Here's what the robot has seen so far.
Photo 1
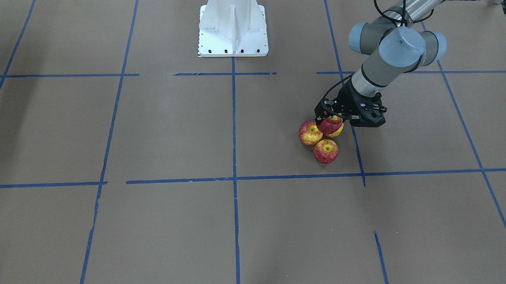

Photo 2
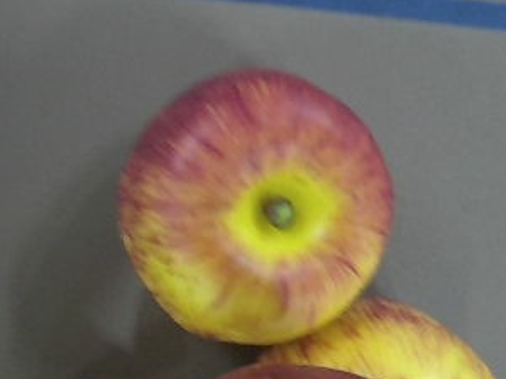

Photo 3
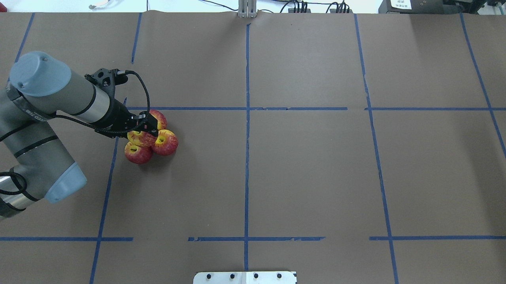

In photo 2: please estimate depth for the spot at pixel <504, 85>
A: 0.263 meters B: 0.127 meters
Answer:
A
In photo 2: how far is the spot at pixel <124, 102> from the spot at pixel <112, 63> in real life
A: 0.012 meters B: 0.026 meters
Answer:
A
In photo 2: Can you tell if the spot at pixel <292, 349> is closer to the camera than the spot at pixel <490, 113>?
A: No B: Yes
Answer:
B
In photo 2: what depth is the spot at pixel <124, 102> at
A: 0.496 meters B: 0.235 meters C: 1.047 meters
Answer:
B
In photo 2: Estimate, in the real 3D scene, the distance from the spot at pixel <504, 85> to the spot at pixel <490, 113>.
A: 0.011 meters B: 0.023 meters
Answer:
A
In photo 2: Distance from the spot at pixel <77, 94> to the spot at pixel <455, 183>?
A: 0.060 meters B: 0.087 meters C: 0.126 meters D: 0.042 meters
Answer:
C
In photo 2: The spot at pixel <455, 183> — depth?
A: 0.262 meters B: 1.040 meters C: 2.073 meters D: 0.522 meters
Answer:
A
